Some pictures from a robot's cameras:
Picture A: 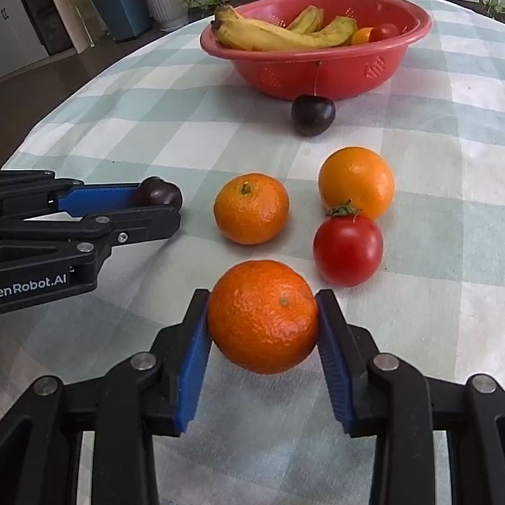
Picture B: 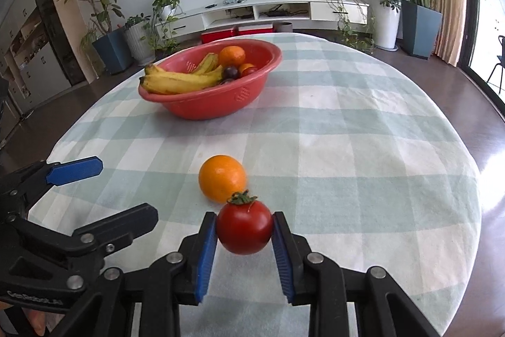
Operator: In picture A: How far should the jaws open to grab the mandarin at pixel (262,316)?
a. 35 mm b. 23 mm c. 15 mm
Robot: a
